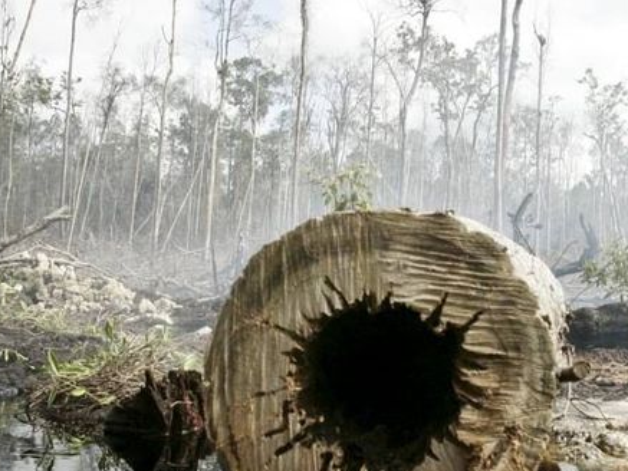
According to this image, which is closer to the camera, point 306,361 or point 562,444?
point 306,361

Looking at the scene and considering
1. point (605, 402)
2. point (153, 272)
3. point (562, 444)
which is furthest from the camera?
point (153, 272)

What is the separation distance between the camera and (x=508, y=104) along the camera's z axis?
19.3 m

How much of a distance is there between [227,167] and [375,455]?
39.5m

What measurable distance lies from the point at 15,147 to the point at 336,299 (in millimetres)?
36752

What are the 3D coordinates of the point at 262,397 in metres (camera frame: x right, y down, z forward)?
(-0.15, 0.49, 2.17)

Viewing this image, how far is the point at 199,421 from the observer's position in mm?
4460

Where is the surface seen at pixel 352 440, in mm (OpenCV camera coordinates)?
(123, 615, 2137)

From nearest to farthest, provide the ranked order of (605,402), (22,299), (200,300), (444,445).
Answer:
(444,445) → (605,402) → (22,299) → (200,300)

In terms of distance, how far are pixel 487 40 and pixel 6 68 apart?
23.1 m

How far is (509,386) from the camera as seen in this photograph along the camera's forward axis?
200cm

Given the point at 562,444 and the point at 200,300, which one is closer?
the point at 562,444

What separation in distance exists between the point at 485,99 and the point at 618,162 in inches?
637

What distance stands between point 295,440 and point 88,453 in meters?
2.54

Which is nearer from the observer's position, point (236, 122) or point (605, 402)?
point (605, 402)

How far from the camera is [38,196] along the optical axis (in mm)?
42348

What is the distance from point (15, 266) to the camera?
1209 cm

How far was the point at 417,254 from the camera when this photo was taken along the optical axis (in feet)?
6.76

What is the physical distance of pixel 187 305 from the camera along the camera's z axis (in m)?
14.8

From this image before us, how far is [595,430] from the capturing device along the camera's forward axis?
483 cm

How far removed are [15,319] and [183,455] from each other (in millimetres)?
5746

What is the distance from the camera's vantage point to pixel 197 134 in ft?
128

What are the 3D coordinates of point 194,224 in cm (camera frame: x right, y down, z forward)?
(-621, -56, 3943)
